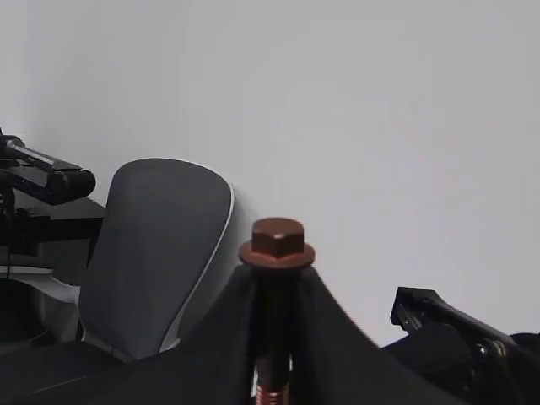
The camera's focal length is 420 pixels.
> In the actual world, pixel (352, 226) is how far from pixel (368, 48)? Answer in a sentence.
The direct distance between pixel (352, 226) and pixel (368, 48) works out to 33cm.
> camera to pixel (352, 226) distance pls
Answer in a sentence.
The z-distance from the camera to pixel (352, 226) is 79cm.
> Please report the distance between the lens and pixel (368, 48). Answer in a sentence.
Pixel (368, 48) is at a depth of 75cm.
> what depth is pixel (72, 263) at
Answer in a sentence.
Relative to the camera, pixel (72, 263) sits at a depth of 131cm.
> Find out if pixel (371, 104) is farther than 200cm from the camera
nope
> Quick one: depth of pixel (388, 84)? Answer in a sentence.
The camera sees pixel (388, 84) at a depth of 73cm.
